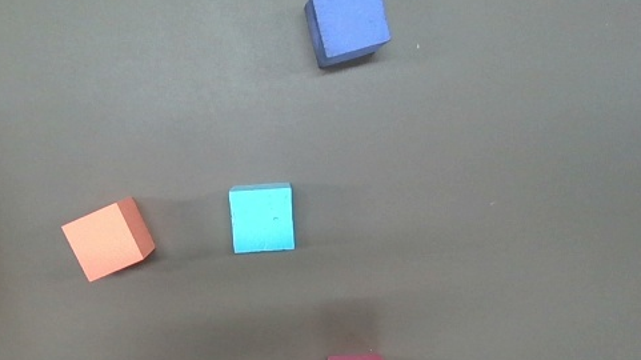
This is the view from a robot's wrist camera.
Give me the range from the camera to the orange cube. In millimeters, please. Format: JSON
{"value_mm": 493}

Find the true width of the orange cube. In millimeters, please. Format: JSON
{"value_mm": 74}

